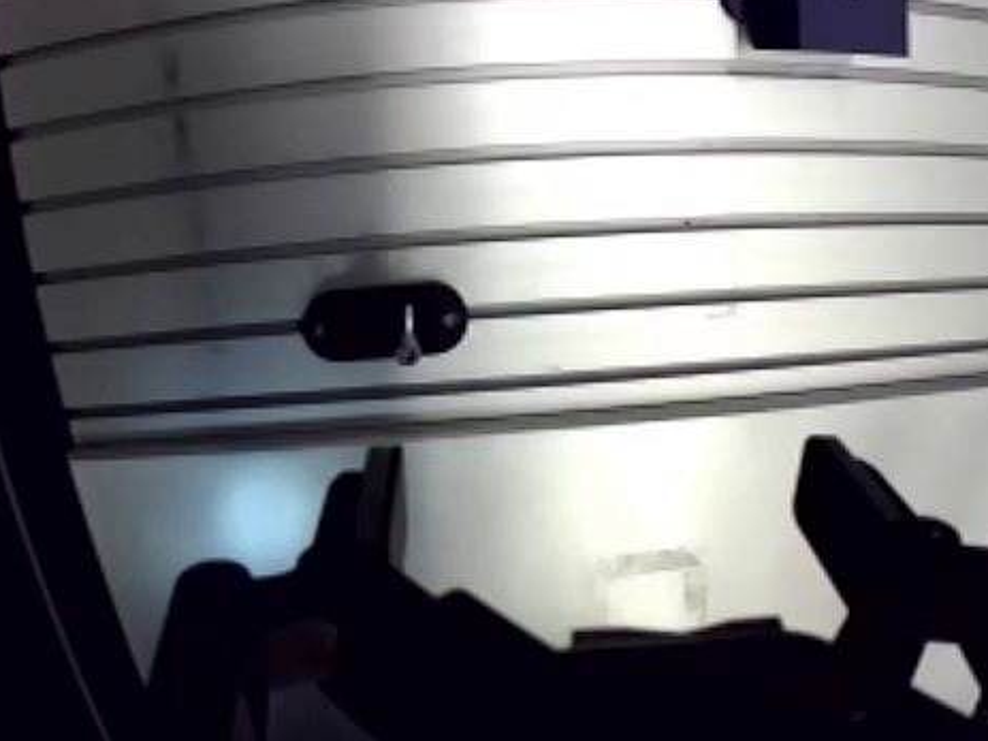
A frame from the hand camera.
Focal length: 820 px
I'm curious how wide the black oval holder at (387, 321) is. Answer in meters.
0.046 m
